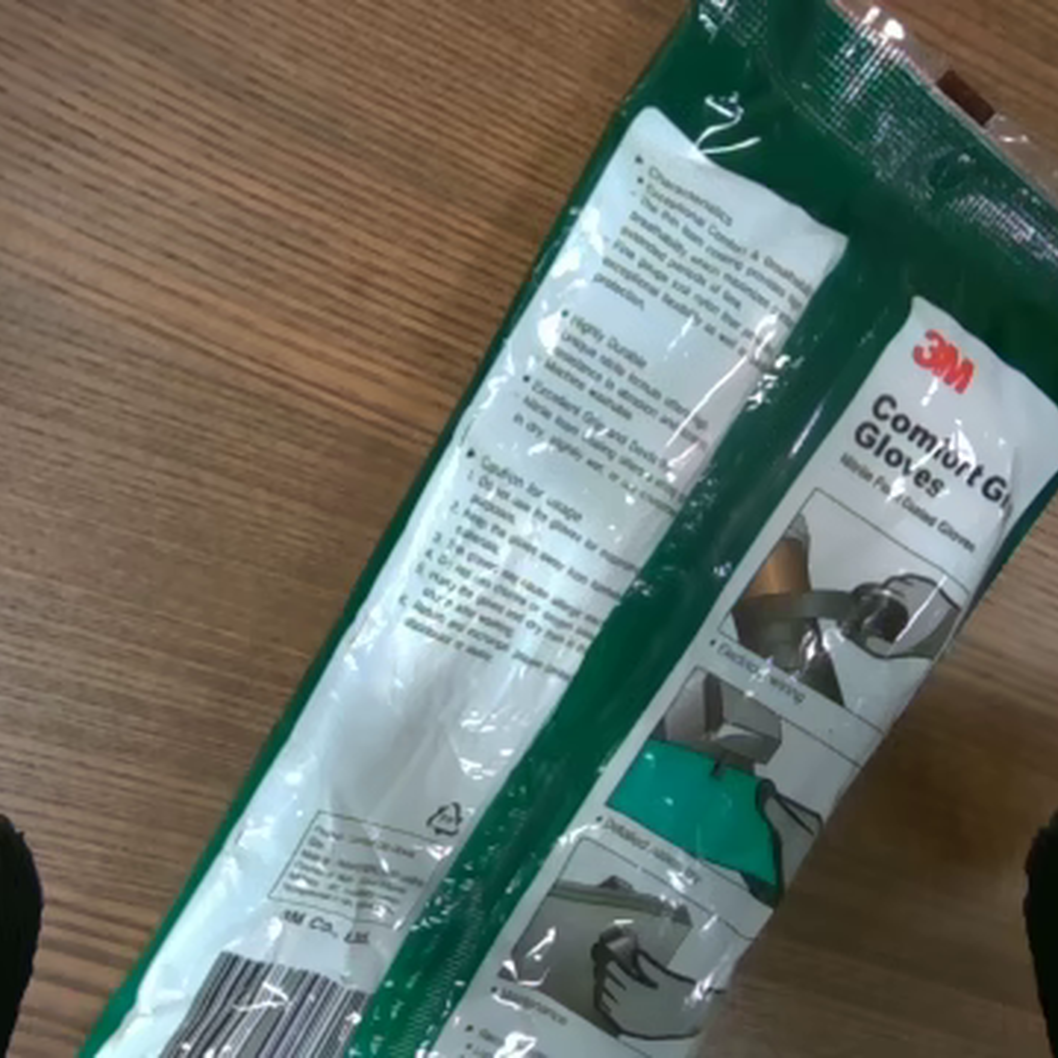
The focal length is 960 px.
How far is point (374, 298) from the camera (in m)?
0.197
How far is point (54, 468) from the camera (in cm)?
19.1
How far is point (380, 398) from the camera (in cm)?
20.1
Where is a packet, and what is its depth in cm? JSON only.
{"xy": [836, 312], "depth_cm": 20.1}
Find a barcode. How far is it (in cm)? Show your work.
Pixel: (274, 1012)
Opposite edges: (195, 1005), (362, 1005)
Apparent size = 362 - 195 = 167 px
Physical size ≈ 3.6 cm
Distance from the camera = focal length * physical size / apparent size = 960 * 3.6 / 167 = 20.7 cm
